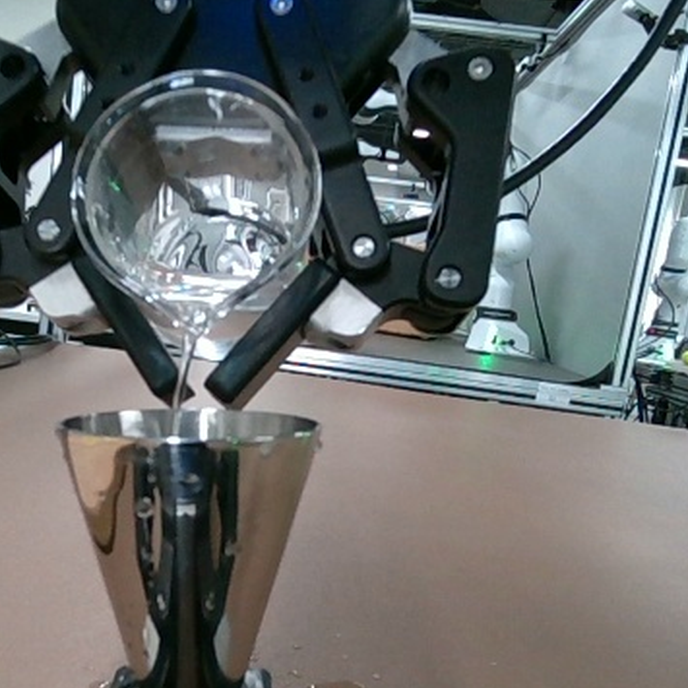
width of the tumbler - 5.5 cm
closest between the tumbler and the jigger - the jigger
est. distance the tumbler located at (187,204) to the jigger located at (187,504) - 9.5 cm
